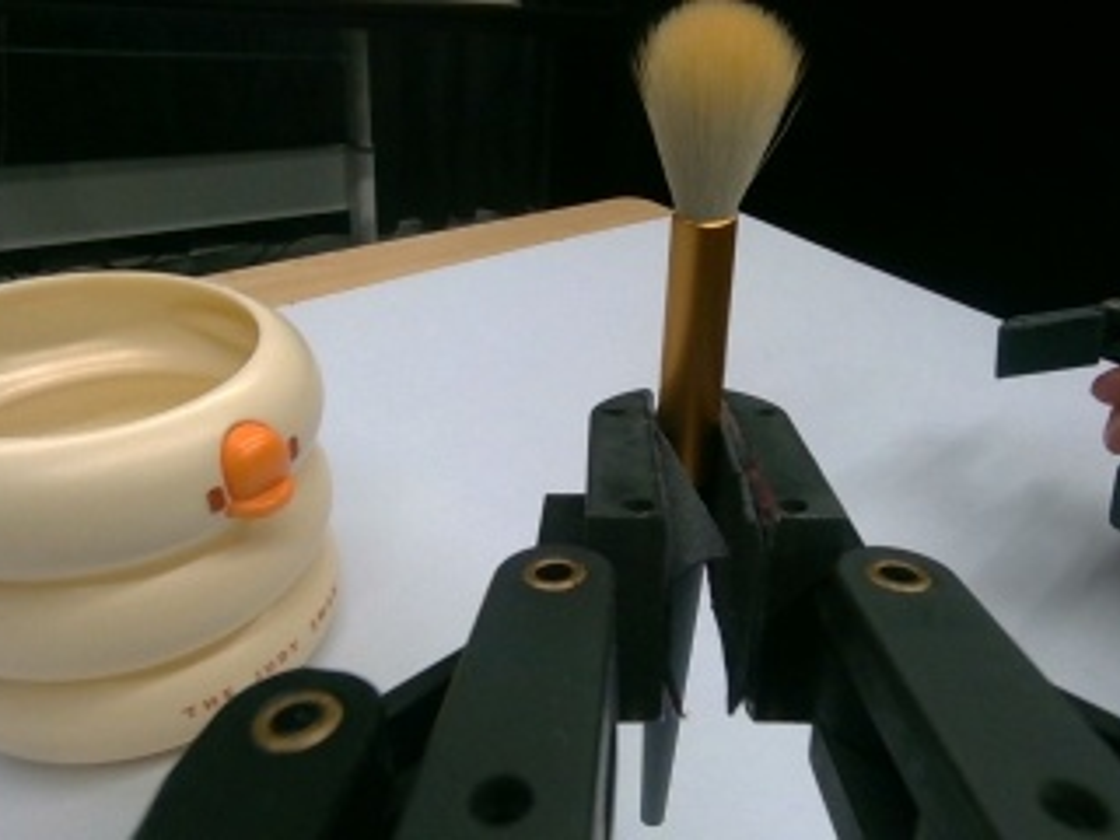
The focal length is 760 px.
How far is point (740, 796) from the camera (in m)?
0.211
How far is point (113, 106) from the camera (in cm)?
137.4
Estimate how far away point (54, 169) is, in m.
1.349
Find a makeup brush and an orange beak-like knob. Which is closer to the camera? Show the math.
Makeup brush: at (722, 50), depth ≈ 7.8 cm
Orange beak-like knob: at (257, 453), depth ≈ 16.6 cm
Depths: 7.8 < 16.6
Closer to the camera: makeup brush
